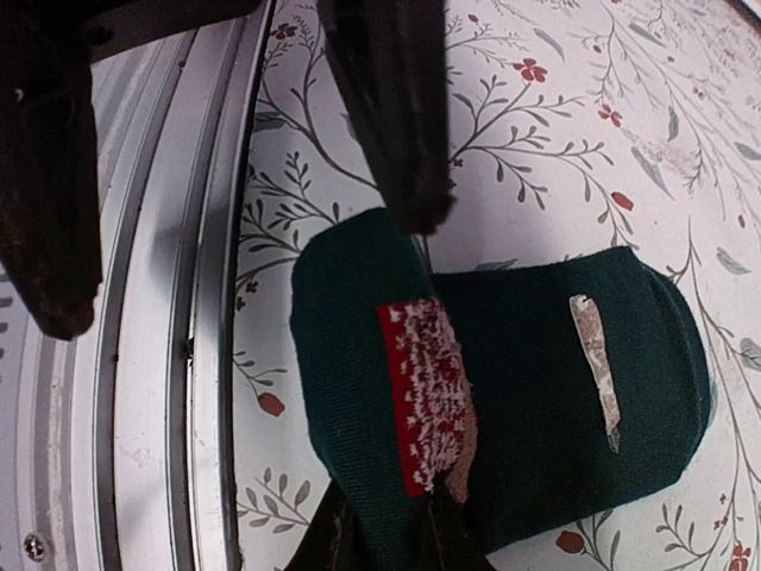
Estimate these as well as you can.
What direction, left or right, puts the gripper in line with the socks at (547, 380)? right
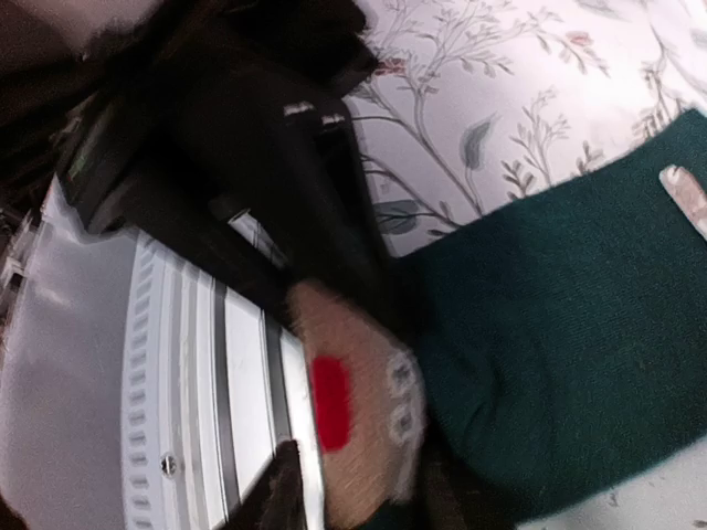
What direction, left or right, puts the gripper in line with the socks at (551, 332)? right
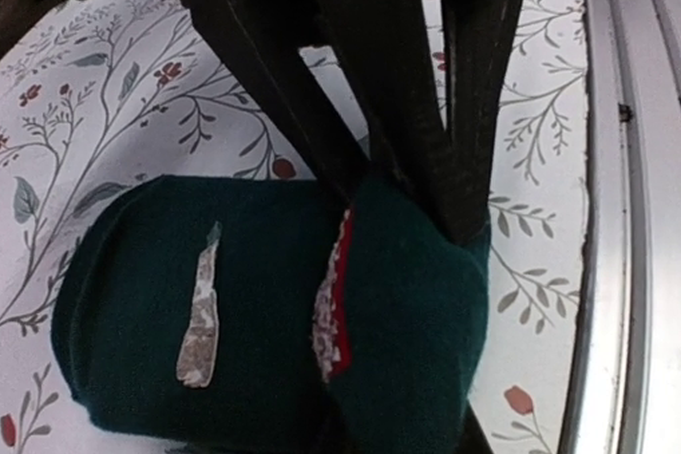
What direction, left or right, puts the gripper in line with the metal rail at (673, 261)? right
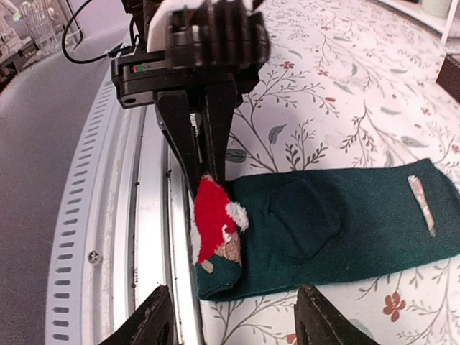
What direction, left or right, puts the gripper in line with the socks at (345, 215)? right
